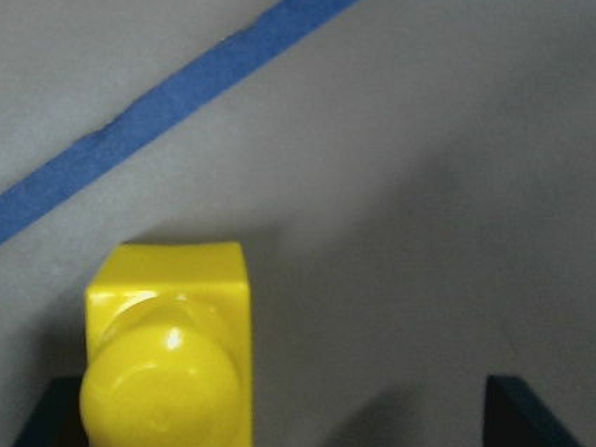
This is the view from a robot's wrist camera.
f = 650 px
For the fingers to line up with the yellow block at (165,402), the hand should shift 25mm left.
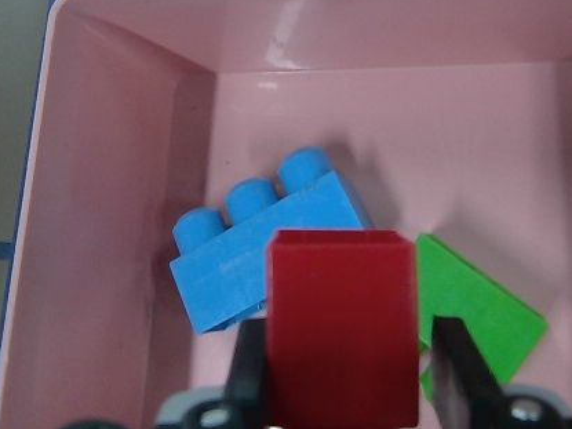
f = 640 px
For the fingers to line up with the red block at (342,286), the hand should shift 3mm left.
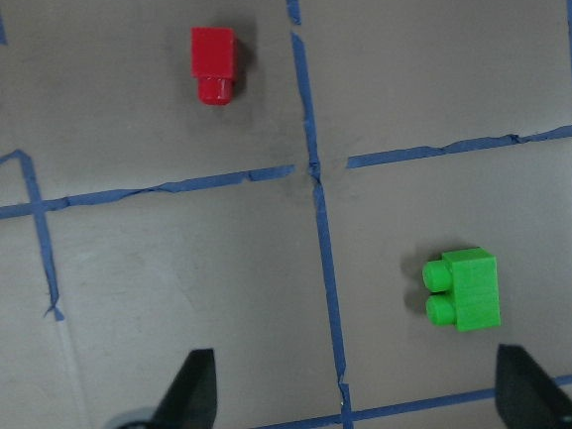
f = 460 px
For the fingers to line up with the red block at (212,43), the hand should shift 94mm left.
